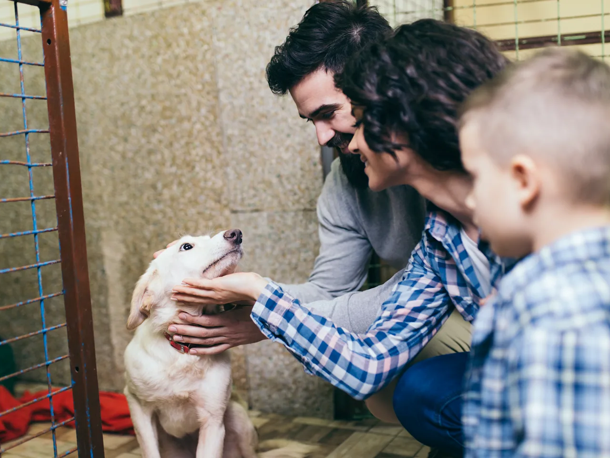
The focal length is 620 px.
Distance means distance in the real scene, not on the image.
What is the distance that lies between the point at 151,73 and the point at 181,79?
0.53 ft

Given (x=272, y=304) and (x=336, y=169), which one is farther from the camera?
(x=336, y=169)

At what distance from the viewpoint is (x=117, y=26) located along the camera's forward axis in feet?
8.94

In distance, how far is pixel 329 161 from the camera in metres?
2.43

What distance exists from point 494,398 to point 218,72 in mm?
1981

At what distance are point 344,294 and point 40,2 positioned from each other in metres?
1.17

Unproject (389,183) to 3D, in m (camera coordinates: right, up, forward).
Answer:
(0.18, 0.10, 1.34)

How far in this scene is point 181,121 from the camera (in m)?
2.66

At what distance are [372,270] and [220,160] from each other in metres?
0.79

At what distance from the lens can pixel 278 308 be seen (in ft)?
4.28

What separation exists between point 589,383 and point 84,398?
3.76 ft

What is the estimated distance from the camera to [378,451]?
2150 millimetres

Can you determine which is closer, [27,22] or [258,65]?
[258,65]

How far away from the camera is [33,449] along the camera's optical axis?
7.71 feet

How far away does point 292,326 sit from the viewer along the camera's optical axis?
4.25ft

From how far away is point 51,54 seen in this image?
139 cm

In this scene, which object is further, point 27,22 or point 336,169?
point 27,22

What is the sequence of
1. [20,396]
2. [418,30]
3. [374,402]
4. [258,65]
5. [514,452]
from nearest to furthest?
[514,452], [418,30], [374,402], [258,65], [20,396]

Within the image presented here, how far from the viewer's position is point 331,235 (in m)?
2.02

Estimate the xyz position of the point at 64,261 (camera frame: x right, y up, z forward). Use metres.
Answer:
(-0.57, -0.08, 1.46)

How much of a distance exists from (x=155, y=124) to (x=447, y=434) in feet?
6.08

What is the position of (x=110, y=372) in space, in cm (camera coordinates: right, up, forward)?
(-93, -69, 294)

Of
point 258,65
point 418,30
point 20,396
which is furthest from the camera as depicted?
point 20,396
